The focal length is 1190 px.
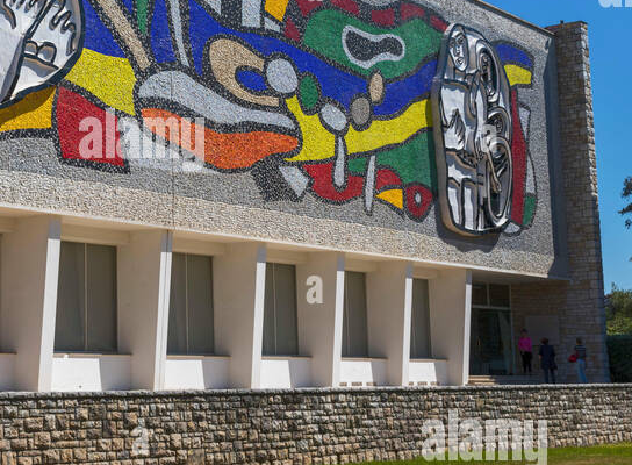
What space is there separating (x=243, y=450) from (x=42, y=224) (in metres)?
5.12

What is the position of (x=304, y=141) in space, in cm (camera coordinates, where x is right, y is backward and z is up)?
(-26, -2621, 200)

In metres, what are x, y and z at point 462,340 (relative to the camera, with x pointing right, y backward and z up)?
(3.84, -32.72, -2.84)

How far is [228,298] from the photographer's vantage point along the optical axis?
2526 cm

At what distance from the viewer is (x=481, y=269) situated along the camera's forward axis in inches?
1313

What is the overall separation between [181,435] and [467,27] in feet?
60.0

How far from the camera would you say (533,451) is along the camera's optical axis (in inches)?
994

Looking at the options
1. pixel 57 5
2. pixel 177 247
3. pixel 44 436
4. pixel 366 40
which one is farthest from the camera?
pixel 366 40

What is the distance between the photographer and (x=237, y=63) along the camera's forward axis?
80.3ft

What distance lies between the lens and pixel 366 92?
1130 inches

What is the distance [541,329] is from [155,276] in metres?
19.1

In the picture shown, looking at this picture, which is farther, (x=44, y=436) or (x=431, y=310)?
(x=431, y=310)

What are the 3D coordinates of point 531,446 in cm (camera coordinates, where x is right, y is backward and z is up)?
(446, -2621, -450)

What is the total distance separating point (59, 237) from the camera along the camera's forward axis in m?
20.5

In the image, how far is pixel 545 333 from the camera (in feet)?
127

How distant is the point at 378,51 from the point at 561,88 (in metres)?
11.7

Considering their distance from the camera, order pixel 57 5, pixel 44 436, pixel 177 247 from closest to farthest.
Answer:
pixel 44 436
pixel 57 5
pixel 177 247

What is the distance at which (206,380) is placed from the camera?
2450 centimetres

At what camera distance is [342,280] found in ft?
90.4

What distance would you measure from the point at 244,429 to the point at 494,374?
1816 centimetres

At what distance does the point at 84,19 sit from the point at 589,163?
21624 millimetres

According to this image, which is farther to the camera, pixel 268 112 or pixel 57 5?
pixel 268 112

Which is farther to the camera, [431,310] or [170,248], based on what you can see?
[431,310]
